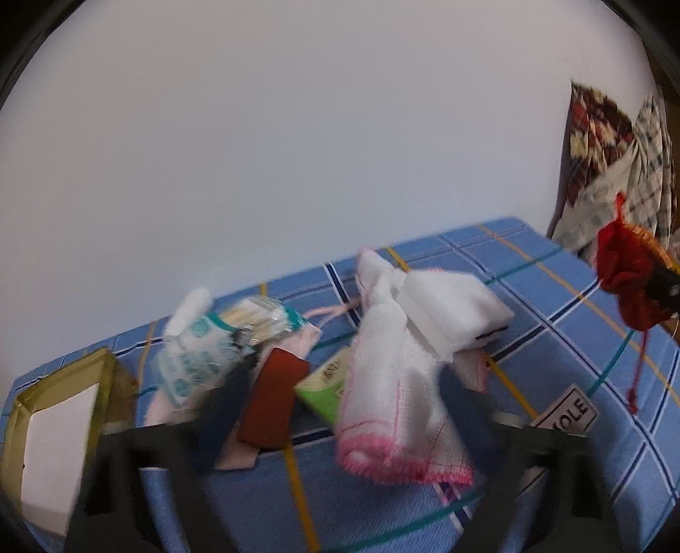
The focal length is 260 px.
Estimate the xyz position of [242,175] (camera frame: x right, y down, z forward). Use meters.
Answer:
(-0.102, -0.118, 0.234)

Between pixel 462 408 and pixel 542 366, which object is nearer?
pixel 462 408

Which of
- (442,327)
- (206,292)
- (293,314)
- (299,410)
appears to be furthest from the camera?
(206,292)

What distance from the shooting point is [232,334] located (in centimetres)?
17.0

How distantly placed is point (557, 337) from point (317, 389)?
0.208 meters

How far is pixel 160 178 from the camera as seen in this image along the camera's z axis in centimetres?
20.5

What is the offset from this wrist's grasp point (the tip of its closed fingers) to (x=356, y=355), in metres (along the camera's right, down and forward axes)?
(0.008, -0.003, -0.004)

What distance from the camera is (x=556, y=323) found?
183mm

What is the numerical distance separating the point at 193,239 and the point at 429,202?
0.957 ft

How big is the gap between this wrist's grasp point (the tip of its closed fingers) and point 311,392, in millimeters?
39

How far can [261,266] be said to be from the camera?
0.970 feet

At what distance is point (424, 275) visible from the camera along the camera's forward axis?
0.168m

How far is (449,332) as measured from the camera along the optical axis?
0.141 m

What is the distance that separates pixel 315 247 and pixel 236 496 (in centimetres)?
26.2

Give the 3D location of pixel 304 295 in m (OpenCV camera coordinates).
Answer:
(-0.039, 0.004, 0.272)

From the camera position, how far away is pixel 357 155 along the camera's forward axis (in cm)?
25.7

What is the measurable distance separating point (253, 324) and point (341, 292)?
0.360 ft

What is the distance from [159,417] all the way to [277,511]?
97mm

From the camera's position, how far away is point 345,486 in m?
0.120

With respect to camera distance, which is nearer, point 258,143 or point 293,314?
point 293,314

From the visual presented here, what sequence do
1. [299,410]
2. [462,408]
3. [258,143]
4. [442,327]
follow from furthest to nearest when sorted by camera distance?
1. [258,143]
2. [299,410]
3. [442,327]
4. [462,408]

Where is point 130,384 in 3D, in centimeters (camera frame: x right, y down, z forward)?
(-20.5, 9.0, 18.0)

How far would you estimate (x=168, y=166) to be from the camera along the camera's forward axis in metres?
0.202

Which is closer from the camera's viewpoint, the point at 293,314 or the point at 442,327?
the point at 442,327

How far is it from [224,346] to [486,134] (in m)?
0.401

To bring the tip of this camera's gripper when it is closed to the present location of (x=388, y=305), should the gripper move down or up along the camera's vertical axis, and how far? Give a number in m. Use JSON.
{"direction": "up", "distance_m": 0.026}

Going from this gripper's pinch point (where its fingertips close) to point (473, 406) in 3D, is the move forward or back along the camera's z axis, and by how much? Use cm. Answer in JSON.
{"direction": "back", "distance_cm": 5.9}
